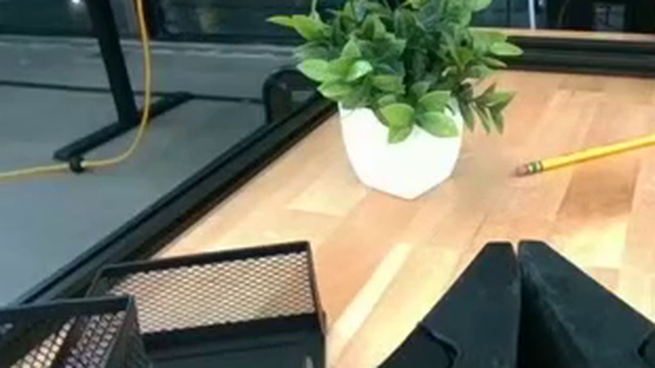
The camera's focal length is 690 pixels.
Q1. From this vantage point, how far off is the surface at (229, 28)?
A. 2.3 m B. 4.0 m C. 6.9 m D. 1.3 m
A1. B

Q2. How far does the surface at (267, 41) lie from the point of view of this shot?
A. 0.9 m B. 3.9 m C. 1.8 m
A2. B

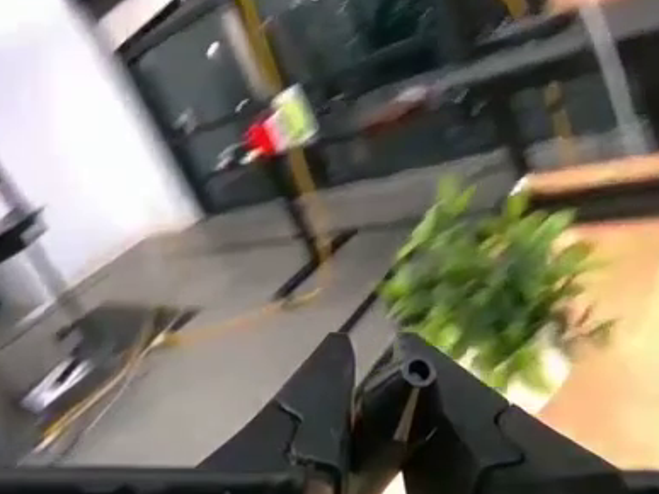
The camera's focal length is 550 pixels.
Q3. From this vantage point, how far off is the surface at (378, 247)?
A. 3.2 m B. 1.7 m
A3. A

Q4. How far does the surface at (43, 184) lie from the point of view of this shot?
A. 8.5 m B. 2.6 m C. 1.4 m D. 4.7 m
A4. D

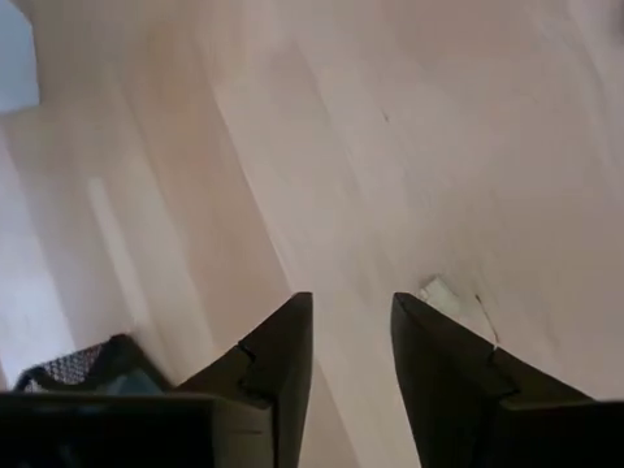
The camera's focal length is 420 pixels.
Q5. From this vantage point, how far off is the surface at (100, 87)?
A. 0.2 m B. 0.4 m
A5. A

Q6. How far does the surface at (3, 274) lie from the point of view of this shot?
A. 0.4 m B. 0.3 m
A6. B

